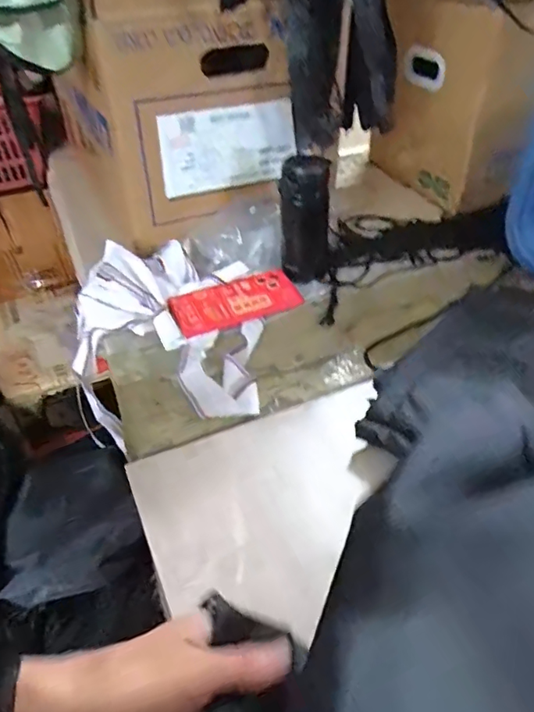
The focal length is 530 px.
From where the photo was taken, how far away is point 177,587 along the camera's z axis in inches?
15.67

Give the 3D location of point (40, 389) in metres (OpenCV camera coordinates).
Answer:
(-0.405, 0.061, 0.946)

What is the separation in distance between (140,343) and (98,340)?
0.180ft

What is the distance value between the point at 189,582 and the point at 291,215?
1.533ft

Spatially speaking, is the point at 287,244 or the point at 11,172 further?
the point at 11,172

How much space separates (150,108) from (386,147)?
49.9 cm

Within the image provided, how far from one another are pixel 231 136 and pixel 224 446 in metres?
0.390

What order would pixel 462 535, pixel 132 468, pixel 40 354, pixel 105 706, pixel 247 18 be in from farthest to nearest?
pixel 40 354 > pixel 247 18 > pixel 132 468 > pixel 105 706 > pixel 462 535

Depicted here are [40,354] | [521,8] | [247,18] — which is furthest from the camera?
[40,354]

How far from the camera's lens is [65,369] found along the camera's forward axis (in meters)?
0.973

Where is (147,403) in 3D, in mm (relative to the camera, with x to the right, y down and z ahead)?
(-127, 50, 560)

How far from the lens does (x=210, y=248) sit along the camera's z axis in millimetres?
704

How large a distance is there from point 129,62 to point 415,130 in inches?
19.47

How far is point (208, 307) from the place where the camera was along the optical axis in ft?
2.174

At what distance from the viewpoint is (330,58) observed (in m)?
0.622

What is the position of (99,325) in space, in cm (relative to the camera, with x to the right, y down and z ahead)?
(-20.6, -3.8, 65.1)

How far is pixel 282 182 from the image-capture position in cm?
67.9

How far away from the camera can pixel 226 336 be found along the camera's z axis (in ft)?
2.081

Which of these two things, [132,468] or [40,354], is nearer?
[132,468]

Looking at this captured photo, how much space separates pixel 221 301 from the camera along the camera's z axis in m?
0.665

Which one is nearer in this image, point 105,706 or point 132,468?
point 105,706

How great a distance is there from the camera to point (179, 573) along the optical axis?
1.335 feet

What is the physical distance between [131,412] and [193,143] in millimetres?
340
